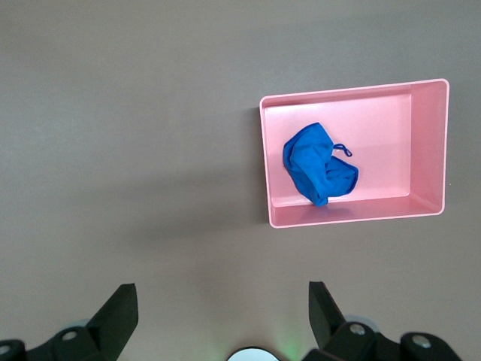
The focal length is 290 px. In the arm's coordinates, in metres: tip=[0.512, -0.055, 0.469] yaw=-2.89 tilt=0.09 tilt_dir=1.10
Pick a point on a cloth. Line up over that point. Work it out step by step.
Cloth: at (321, 176)
Going straight down, the gripper lands at: (248, 168)
Error right in the image: about 0.140 m
Error up in the image: about -0.005 m
Image right, in the arm's axes = (cos(yaw), sin(yaw)) = (cos(-2.89), sin(-2.89)) = (-0.969, -0.249)
Image up, in the arm's axes = (-sin(yaw), cos(yaw)) = (0.249, -0.969)
Move = error right * image right + error up * image up = 0.140 * (-0.969, -0.249) + (-0.005) * (0.249, -0.969) = (-0.137, -0.030) m
Target = tip + move = (0.512, -0.055) + (-0.137, -0.030) = (0.375, -0.085) m
Length of the move = sqrt((-0.137)^2 + (-0.030)^2) = 0.140 m
Lined up already (within 0.02 m)? 0.140 >= 0.02, so no
